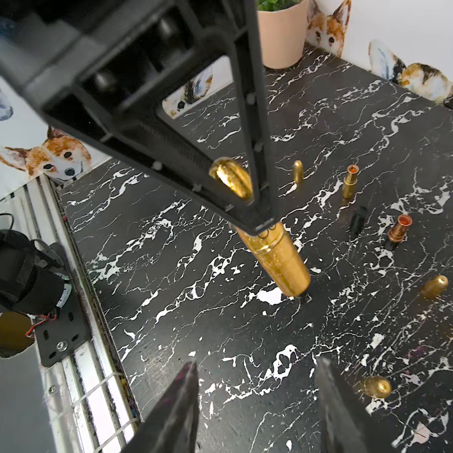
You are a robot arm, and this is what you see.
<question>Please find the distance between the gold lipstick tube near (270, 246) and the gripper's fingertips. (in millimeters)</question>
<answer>46 mm.</answer>
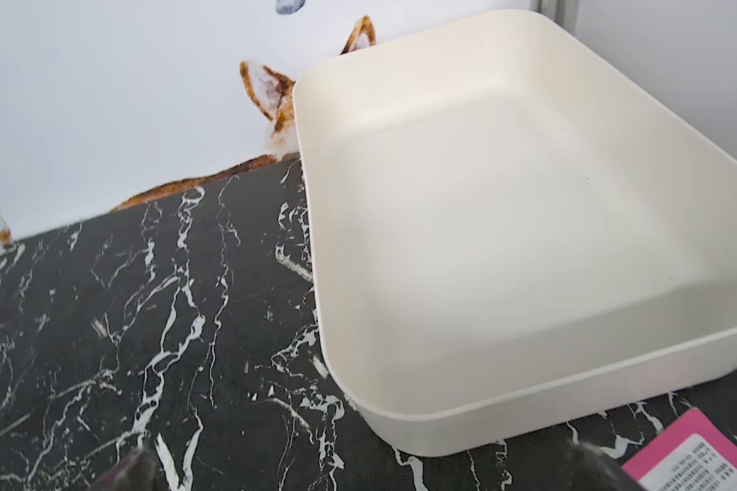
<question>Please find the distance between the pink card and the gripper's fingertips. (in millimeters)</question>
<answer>217 mm.</answer>
